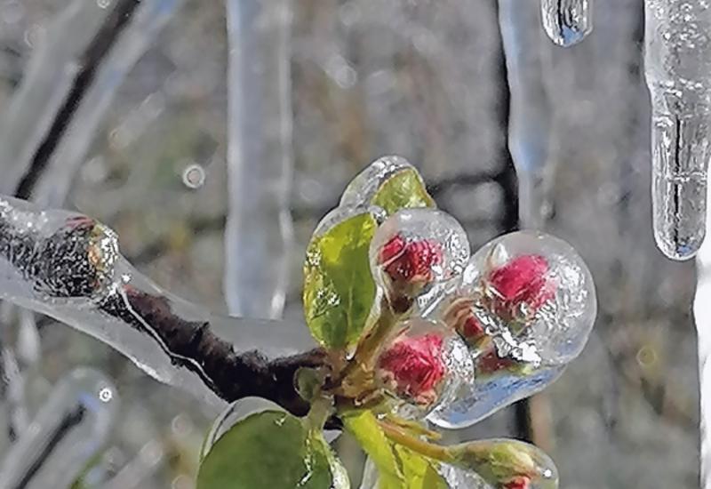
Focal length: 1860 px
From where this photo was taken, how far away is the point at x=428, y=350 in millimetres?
196mm.
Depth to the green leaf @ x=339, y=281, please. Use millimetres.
214mm.
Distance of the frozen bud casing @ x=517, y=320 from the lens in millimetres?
200mm.
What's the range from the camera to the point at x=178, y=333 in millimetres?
202mm.
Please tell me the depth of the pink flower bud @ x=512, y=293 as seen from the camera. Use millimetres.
199mm.
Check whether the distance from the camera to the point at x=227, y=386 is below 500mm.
Yes.
